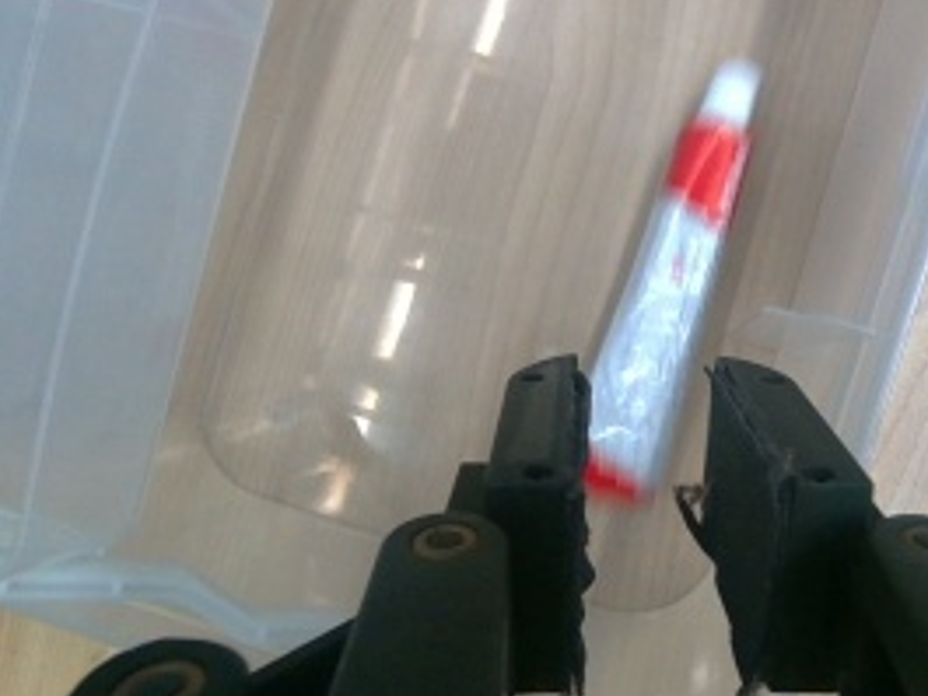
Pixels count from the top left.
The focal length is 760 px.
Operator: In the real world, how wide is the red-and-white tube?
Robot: approx. 2.3 cm
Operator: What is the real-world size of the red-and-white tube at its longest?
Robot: approx. 13.6 cm
